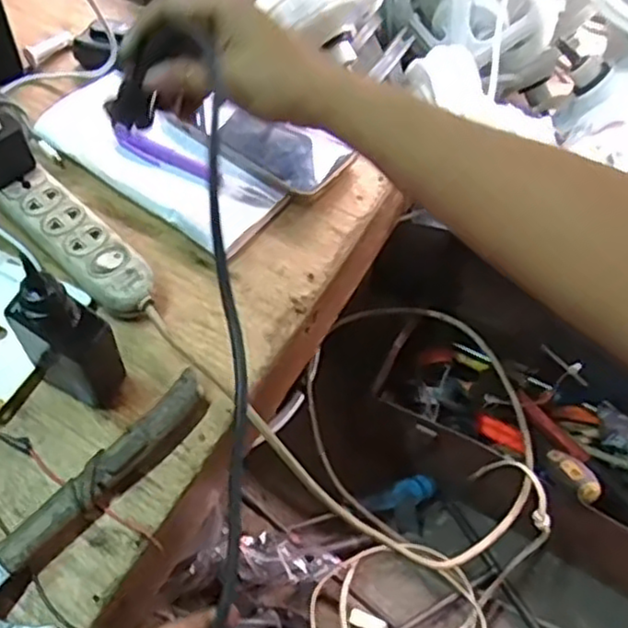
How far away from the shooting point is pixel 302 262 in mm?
546

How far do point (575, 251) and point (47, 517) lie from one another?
0.336 meters

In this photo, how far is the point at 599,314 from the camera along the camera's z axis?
0.372 meters

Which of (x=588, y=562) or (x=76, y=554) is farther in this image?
(x=588, y=562)

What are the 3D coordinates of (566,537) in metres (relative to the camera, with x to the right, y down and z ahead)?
(0.262, 0.233, 0.736)

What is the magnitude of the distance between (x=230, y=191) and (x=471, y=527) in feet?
1.497

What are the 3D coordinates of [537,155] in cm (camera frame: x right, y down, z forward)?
(11.8, -8.4, 38.5)

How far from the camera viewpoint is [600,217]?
0.374 meters

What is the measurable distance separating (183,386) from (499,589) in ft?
1.542

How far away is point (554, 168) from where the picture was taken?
384mm

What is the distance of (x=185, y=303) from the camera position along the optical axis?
0.522 meters

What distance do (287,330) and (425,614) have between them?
0.394m

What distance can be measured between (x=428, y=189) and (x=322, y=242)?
0.539 feet

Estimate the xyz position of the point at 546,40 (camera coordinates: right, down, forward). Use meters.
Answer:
(0.246, -0.290, 0.778)

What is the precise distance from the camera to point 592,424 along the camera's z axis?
76.7cm

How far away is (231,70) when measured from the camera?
413 mm

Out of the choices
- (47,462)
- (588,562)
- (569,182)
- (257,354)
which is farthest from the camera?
(588,562)

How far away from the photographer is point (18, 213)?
0.521 metres

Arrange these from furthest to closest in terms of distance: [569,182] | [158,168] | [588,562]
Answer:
1. [588,562]
2. [158,168]
3. [569,182]

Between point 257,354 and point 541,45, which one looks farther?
point 541,45

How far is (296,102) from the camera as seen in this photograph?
16.29 inches

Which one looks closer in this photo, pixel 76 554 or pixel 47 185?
pixel 76 554

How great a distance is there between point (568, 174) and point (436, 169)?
0.069 meters
